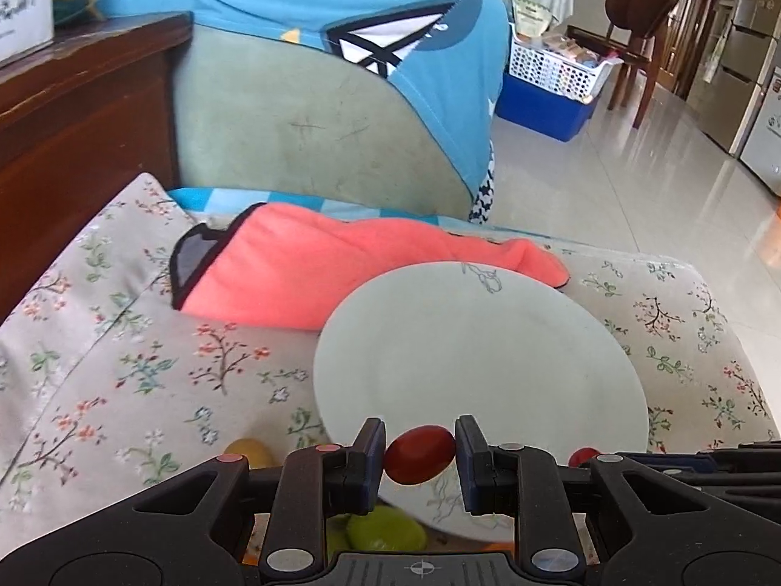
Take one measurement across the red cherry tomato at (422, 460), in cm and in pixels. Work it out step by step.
Real size ≈ 1.6 cm
Edges: (408, 431), (431, 478)
Size in pixels = √((431 - 408)² + (478 - 431)²) = 52 px
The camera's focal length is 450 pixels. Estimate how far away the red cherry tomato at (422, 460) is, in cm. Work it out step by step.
Distance = focal length × real size / size in pixels = 450 × 1.6 / 52 = 13.8 cm
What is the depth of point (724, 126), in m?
2.411
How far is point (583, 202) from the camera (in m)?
1.276
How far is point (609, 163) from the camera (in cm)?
159.5
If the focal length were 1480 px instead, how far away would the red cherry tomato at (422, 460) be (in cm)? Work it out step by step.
Distance = focal length × real size / size in pixels = 1480 × 1.6 / 52 = 45.5 cm
